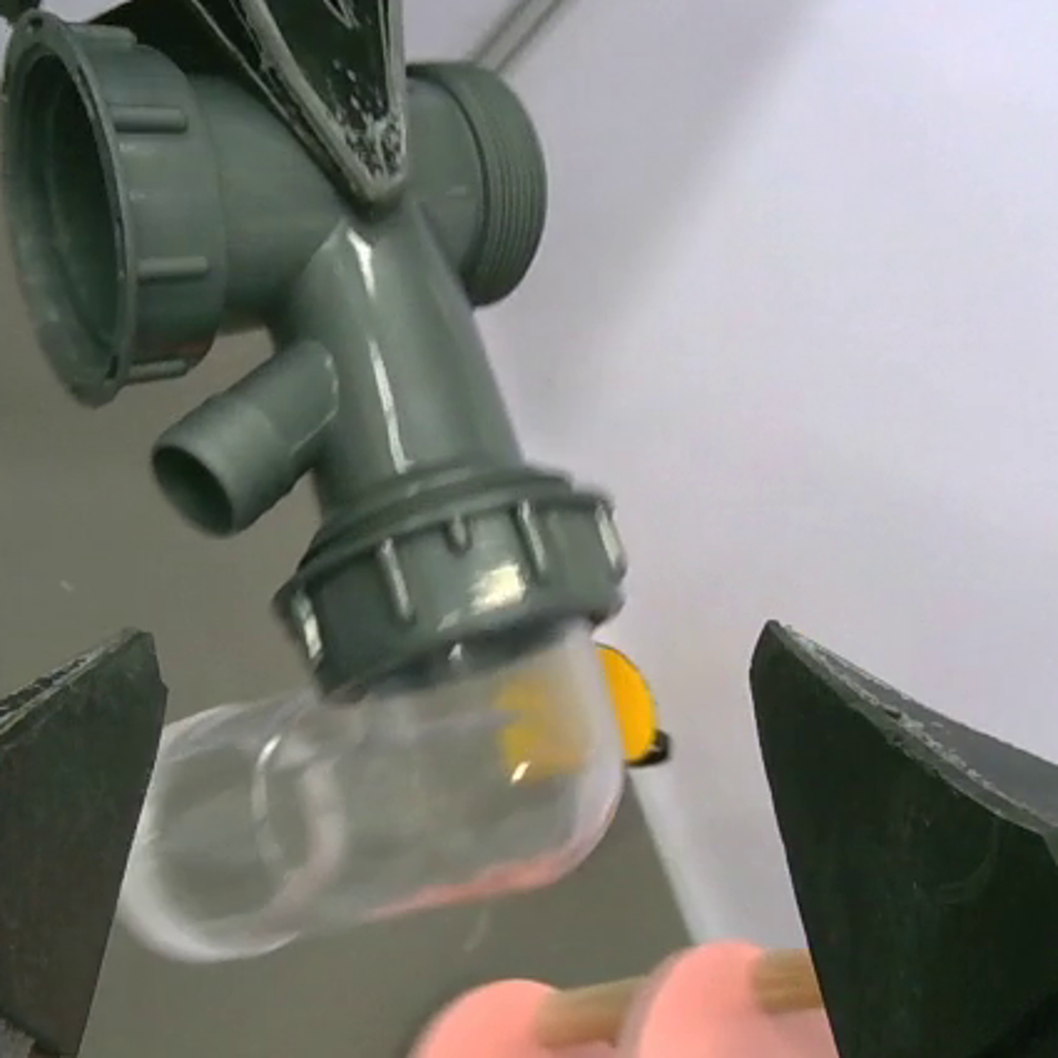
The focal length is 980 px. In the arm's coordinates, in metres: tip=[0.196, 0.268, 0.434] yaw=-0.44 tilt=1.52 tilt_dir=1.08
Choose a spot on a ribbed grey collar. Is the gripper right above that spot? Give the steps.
Ribbed grey collar: at (449, 581)
Spot straight below the gripper: (307, 735)
Gap right in the image ≈ 0.003 m
Gap up in the image ≈ 0.017 m
Image right, in the arm's axes = (cos(yaw), sin(yaw)) = (cos(-0.44), sin(-0.44)) = (0.905, -0.426)
Image up, in the arm's axes = (-sin(yaw), cos(yaw)) = (0.426, 0.905)
Move = gap right · image right + gap up · image up = 0.003 · (0.905, -0.426) + 0.017 · (0.426, 0.905) = (0.010, 0.014) m
New position = tip + move = (0.196, 0.268) + (0.010, 0.014) = (0.206, 0.282) m
Distance to move = √(0.010² + 0.014²) = 0.017 m
Lined up (within 0.02 m)? 0.017 < 0.02, so yes
